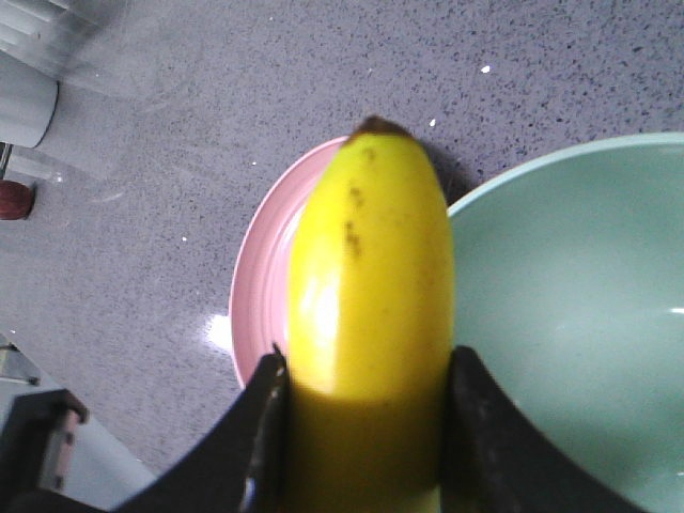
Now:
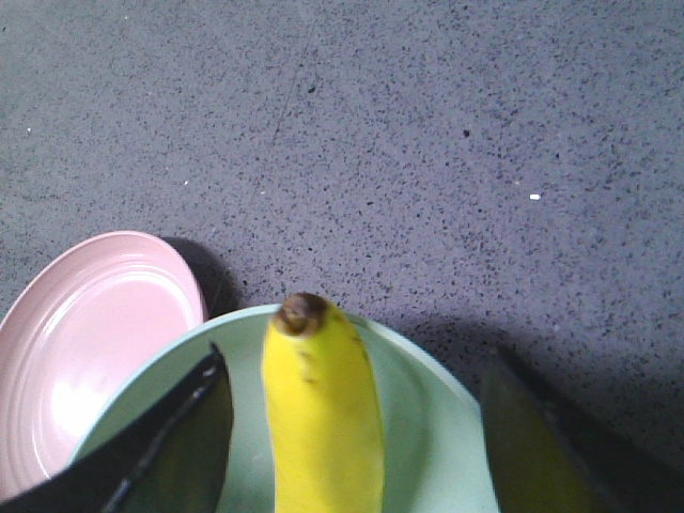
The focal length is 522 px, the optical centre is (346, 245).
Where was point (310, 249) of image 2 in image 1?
[560, 120]
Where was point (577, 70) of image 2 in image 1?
out of view
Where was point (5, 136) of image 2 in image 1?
[208, 76]
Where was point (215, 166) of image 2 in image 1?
[423, 53]
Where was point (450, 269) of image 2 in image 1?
out of view
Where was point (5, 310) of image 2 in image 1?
[240, 233]
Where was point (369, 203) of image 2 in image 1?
[636, 49]
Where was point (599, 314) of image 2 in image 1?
out of view
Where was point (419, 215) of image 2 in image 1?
out of view
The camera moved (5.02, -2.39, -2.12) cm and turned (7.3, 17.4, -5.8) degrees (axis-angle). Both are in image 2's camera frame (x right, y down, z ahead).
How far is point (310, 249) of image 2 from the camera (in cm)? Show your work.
Same point in image 1: (560, 120)
Lens distortion: small
With the camera's turn undone = (560, 120) rotated by (-7.3, -17.4, 5.8) degrees = (395, 208)
Disparity in x = 395 − 310 = 85 px
Pixels from centre = 395 − 346 = 49 px
Depth = (focal length × move right − pixels from centre × move ahead) ÷ disparity = (522 × 5.02 − 49 × (-2.12)) ÷ 85 = (2620.44 − (-103.88)) ÷ 85 = 2724.32 ÷ 85 = 32.1 cm
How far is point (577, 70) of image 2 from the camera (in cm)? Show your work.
Same point in image 1: out of view, so can't triangulate
Depth by eye ≈ 30.1 cm
